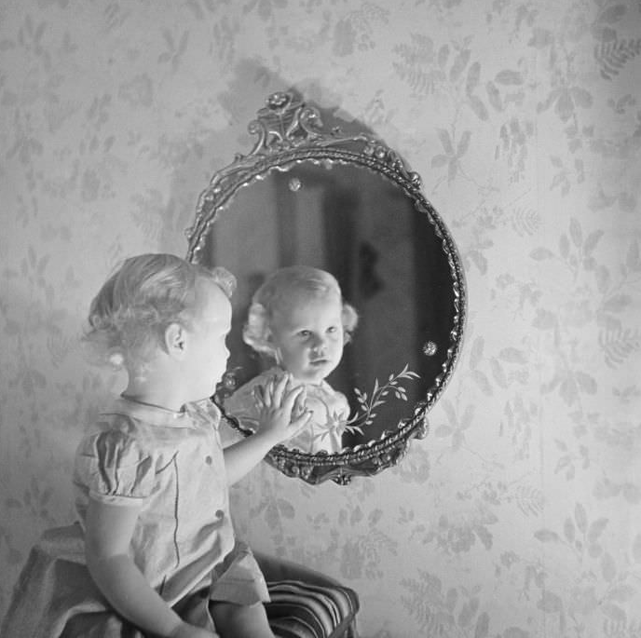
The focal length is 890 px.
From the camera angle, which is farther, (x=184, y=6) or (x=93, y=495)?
(x=184, y=6)

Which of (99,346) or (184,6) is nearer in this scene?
(99,346)

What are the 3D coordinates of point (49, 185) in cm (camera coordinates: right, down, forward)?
(-48, -24, 158)

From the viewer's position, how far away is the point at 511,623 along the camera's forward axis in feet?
4.54

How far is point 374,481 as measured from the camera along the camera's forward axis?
1435 millimetres

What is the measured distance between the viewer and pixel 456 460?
1394 mm

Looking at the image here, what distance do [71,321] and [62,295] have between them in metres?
0.05

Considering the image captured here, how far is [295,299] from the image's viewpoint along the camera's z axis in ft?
4.66

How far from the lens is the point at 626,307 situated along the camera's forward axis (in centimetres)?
130

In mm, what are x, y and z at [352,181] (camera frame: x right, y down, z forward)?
(51, -217, 1407)

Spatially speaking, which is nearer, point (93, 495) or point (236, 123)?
point (93, 495)

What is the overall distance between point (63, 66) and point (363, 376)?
76 cm

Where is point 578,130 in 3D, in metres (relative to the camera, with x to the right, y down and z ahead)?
(0.38, -0.28, 1.32)

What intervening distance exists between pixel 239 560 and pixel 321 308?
0.41m

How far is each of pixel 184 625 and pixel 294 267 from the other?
572 millimetres

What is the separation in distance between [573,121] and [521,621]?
2.52 feet

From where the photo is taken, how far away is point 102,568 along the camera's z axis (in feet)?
3.80

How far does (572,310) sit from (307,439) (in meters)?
0.46

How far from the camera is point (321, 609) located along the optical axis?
53.8 inches

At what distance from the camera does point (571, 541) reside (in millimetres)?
1342

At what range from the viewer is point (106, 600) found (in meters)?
1.20
